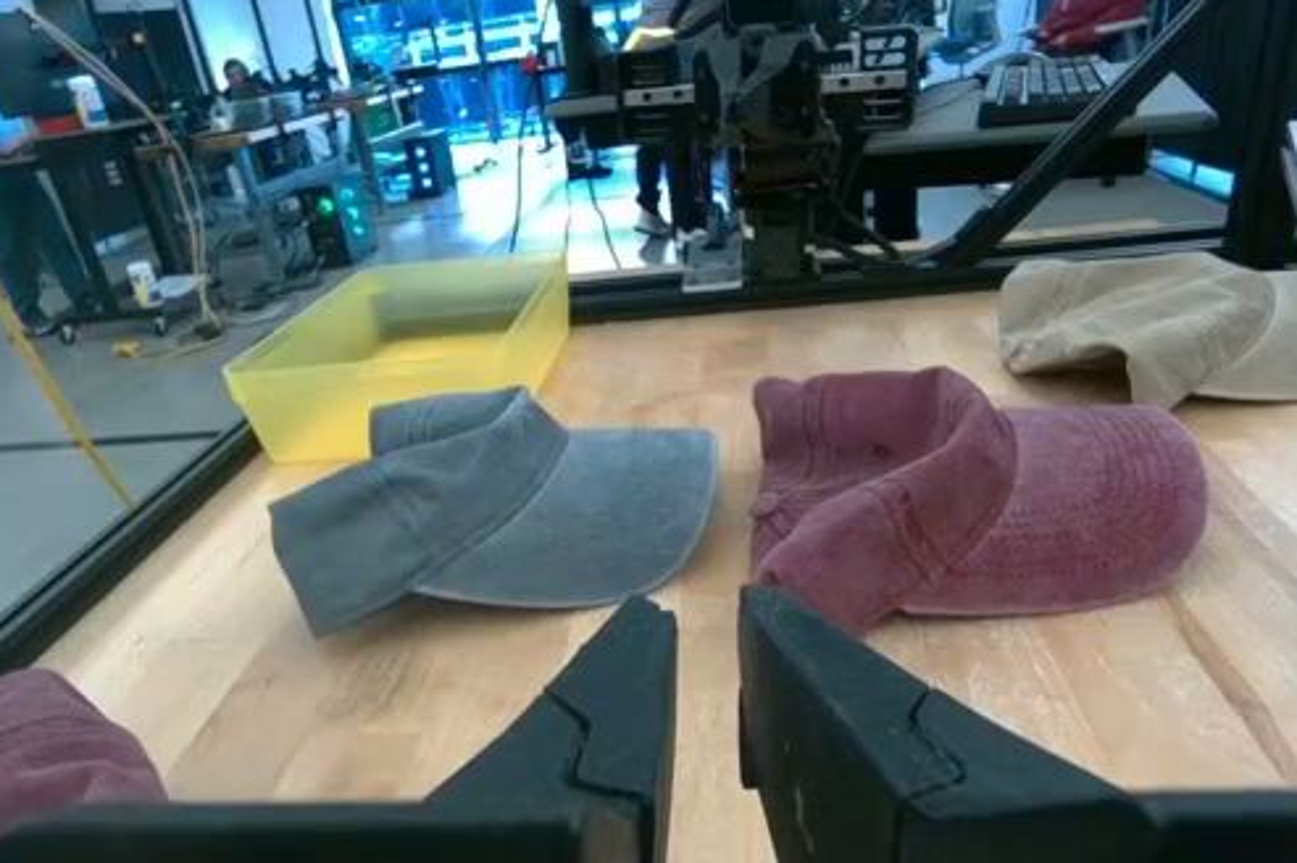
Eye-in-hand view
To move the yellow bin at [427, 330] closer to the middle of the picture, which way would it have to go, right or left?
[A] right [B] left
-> [A]
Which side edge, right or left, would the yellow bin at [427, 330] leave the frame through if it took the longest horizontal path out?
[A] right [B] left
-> [A]
